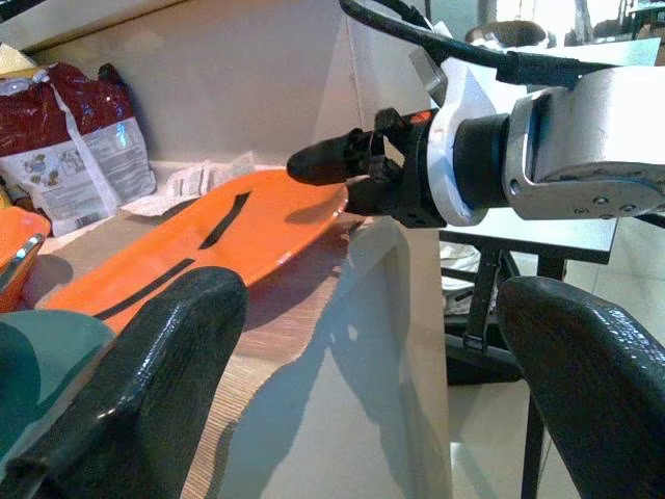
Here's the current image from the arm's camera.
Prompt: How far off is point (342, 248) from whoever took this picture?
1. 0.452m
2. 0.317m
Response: 2

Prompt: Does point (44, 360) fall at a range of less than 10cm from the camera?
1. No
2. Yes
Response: 1

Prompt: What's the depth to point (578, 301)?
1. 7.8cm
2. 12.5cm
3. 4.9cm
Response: 1

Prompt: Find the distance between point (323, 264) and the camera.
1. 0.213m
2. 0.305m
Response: 2

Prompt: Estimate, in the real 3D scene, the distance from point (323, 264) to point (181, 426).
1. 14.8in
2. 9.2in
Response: 2

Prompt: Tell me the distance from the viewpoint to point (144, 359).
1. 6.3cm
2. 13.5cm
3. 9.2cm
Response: 1

